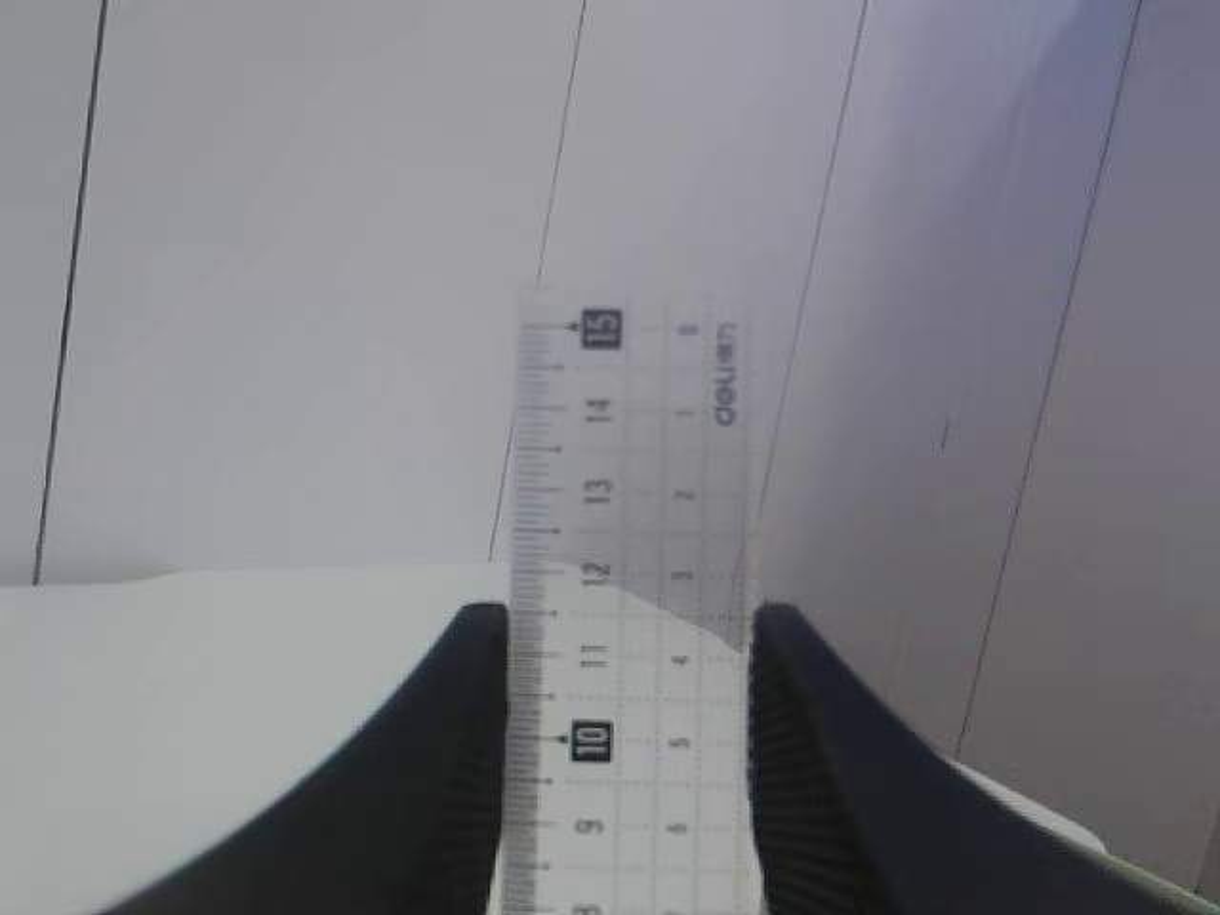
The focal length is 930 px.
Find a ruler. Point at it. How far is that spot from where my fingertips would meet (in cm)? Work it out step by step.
Where the fingertips would meet: at (629, 672), depth ~ 12.0 cm
Ruler: at (633, 467), depth ~ 11.5 cm
Ahead = object depth - fingertip depth = 11.5 - 12.0 = -0.5 cm
Right of the fingertips ~ 0.0 cm
Down from the fingertips ~ -2.6 cm
Straight-line distance = sqrt(ahead**2 + right**2 + down**2) = sqrt((-0.5)**2 + 0.0**2 + (-2.6)**2) = 2.6 cm
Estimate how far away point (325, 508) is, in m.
0.85
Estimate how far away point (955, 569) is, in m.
1.50
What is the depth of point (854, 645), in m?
1.38
